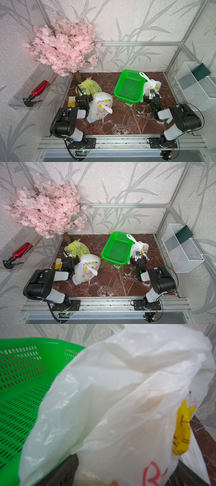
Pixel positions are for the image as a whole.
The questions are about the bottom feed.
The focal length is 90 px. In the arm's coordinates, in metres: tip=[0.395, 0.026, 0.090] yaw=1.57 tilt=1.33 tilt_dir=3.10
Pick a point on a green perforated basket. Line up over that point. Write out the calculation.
Green perforated basket: at (15, 380)
Spot straight below the gripper: (113, 479)
Gap right in the image ≈ -0.263 m
Gap up in the image ≈ 0.170 m
Image right, in the arm's axes = (cos(yaw), sin(yaw)) = (cos(1.57), sin(1.57)) = (0.001, 1.000)
Image up, in the arm's axes = (-sin(yaw), cos(yaw)) = (-1.000, 0.001)
Move = gap right · image right + gap up · image up = -0.263 · (0.001, 1.000) + 0.170 · (-1.000, 0.001) = (-0.170, -0.263) m
Goal = tip + move = (0.395, 0.026) + (-0.170, -0.263) = (0.225, -0.237) m
Distance to move = √((-0.170)² + (-0.263)²) = 0.313 m
Lined up before the move (within 0.02 m)? 0.313 ≥ 0.02, so no
